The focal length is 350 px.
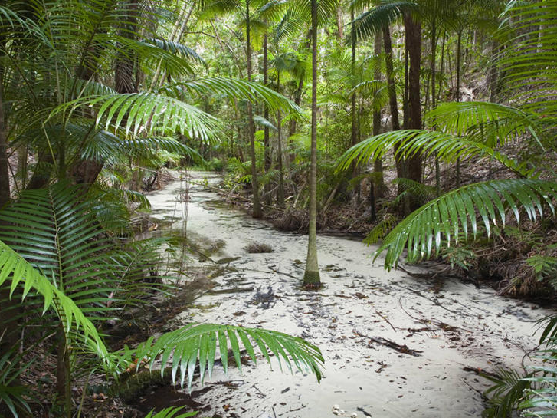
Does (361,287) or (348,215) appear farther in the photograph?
(348,215)

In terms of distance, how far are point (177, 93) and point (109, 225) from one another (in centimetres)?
95

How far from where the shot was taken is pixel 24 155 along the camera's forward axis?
9.37 feet

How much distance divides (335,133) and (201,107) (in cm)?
1190

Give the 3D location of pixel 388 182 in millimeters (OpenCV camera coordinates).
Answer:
(2682, -635, 8332)

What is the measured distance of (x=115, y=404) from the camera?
226 centimetres

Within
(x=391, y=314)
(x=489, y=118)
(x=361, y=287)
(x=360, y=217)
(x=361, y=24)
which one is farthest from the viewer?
(x=360, y=217)

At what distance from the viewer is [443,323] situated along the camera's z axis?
325cm

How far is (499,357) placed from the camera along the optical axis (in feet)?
8.70

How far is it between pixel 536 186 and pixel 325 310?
8.50 ft

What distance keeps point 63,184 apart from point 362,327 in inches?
104

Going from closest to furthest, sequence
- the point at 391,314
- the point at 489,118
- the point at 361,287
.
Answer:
the point at 489,118 < the point at 391,314 < the point at 361,287

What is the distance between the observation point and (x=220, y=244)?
625cm

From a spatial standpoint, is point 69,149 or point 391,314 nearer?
point 69,149

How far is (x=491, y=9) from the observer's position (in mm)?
5010

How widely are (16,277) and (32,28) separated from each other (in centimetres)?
142

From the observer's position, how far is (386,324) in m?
3.25

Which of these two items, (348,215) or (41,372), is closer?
(41,372)

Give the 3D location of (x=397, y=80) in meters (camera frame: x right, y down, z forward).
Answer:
(2.46, -2.64, 7.04)

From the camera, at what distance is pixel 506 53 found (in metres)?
1.73

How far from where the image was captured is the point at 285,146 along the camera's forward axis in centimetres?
965

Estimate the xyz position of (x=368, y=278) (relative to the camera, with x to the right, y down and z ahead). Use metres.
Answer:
(1.19, 0.92, 4.52)

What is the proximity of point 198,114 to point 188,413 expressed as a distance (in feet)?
3.76
